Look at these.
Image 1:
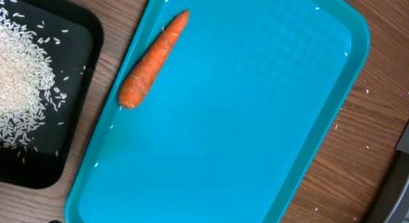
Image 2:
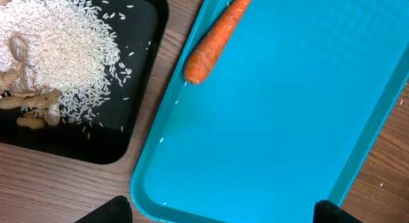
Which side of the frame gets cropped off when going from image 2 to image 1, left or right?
Left.
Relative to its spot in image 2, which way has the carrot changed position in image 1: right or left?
Left.
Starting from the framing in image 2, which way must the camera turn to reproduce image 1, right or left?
Right.
